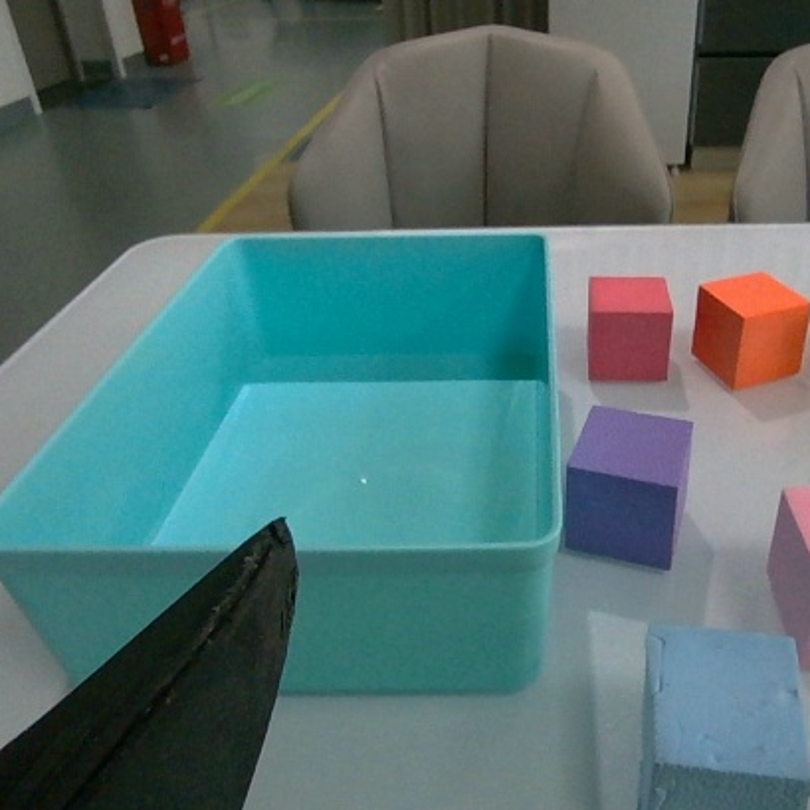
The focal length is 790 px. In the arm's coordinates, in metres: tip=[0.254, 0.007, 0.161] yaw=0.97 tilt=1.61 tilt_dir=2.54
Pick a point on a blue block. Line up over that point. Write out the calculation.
Blue block: at (725, 725)
Spot straight below the gripper: below the picture
Offset right in the picture: about 0.070 m
Offset up in the picture: about 0.106 m
Picture right, in the arm's axes = (cos(yaw), sin(yaw)) = (cos(0.97), sin(0.97)) = (0.565, 0.825)
Picture up, in the arm's axes = (-sin(yaw), cos(yaw)) = (-0.825, 0.565)
Move = offset right * picture right + offset up * picture up = 0.070 * (0.565, 0.825) + 0.106 * (-0.825, 0.565) = (-0.048, 0.118) m
Goal = tip + move = (0.254, 0.007) + (-0.048, 0.118) = (0.206, 0.125) m
Distance to move = sqrt((-0.048)^2 + 0.118^2) = 0.127 m
Lined up already (within 0.02 m)? 0.127 >= 0.02, so no
